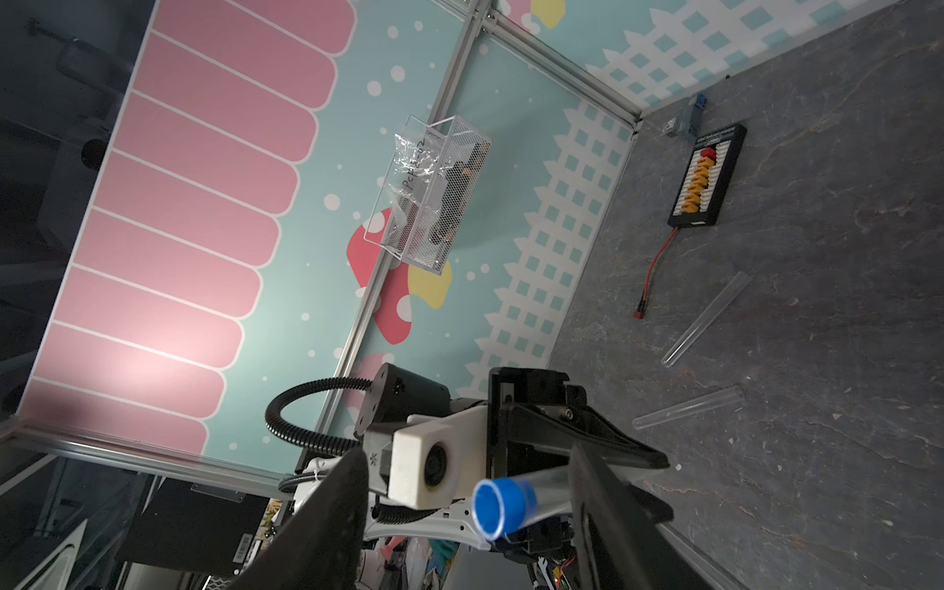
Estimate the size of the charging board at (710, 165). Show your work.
Actual size ~ 15.0 cm
Endpoints: (690, 226), (723, 127)
Apparent size = sqrt((723 - 690)**2 + (226 - 127)**2) = 104 px
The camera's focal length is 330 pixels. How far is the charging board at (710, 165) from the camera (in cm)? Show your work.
Depth = focal length * actual size / apparent size = 330 * 15.0 / 104 = 47.6 cm
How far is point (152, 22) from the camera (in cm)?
57.7
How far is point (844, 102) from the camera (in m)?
0.381
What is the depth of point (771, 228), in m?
0.409
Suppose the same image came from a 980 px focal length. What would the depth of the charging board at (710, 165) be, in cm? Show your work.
Depth = focal length * actual size / apparent size = 980 * 15.0 / 104 = 141.3 cm
